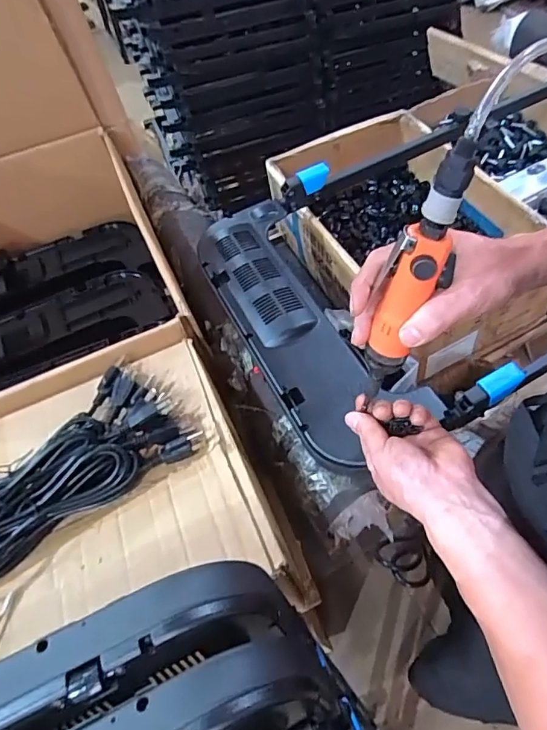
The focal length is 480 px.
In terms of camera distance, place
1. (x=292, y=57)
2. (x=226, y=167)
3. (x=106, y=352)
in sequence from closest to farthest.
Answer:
(x=106, y=352) < (x=292, y=57) < (x=226, y=167)

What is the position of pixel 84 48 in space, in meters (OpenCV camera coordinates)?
(-0.346, -0.589, 0.905)

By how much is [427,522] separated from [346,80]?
163.2 centimetres

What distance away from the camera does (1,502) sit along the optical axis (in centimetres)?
54.1

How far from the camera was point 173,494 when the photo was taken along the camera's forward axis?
0.574m

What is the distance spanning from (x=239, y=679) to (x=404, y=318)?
11.45 inches

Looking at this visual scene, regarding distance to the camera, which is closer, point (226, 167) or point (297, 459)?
point (297, 459)

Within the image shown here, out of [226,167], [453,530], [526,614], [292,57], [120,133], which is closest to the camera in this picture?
[526,614]

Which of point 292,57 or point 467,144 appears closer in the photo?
point 467,144

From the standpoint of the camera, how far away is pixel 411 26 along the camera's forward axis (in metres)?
1.527

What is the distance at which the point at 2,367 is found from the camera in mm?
888

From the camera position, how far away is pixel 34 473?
556mm

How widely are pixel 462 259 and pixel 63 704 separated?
0.435 m

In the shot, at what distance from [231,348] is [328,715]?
1.480 feet

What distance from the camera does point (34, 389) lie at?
2.145 feet

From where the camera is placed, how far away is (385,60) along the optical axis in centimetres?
159.0

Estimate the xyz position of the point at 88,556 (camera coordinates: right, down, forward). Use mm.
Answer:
(-197, 207, 551)

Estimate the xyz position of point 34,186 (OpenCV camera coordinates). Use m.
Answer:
(-0.495, -0.377, 1.044)

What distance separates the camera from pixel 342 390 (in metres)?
0.605

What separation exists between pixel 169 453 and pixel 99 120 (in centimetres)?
74.6

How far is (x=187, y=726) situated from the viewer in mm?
327

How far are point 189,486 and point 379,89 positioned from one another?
64.88 inches

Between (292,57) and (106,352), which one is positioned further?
(292,57)
